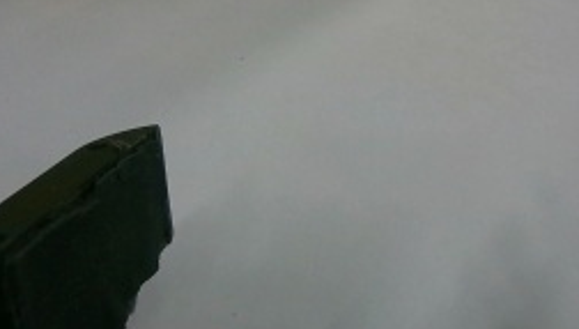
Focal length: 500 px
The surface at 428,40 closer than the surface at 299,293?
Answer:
Nope
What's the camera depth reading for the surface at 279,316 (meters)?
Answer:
The surface at 279,316 sits 0.14m from the camera.
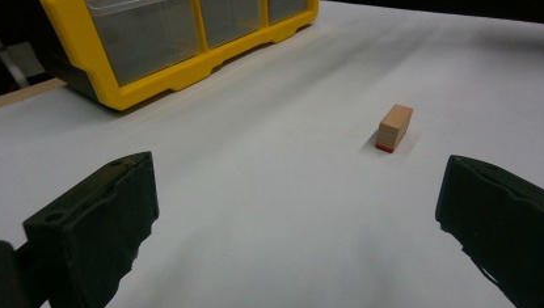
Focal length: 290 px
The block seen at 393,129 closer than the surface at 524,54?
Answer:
Yep
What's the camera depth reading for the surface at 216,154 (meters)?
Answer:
The surface at 216,154 sits 0.24m from the camera.
